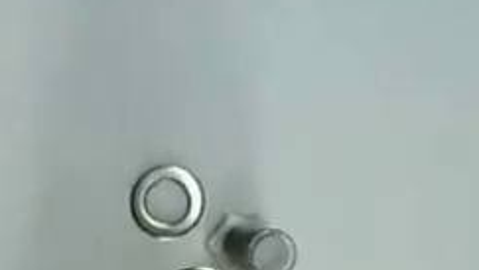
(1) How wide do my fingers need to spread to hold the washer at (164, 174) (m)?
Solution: 0.036 m
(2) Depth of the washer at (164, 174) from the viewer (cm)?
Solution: 20.9 cm
